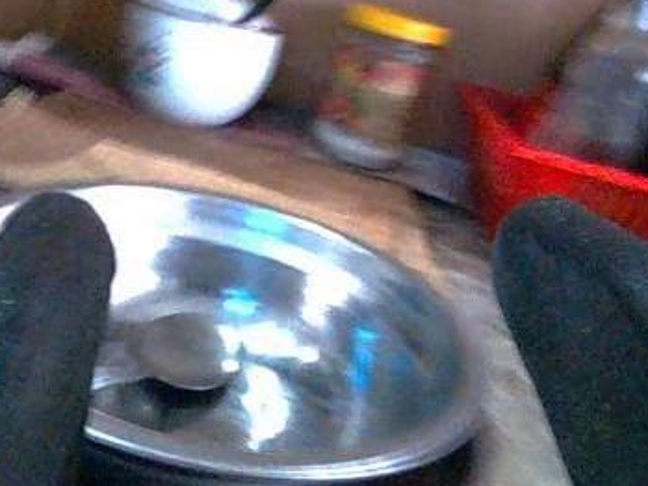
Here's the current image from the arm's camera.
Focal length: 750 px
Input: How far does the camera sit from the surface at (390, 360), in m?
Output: 0.240
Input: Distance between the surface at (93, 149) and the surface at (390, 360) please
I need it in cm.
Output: 24.5
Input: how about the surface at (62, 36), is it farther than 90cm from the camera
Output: Nope
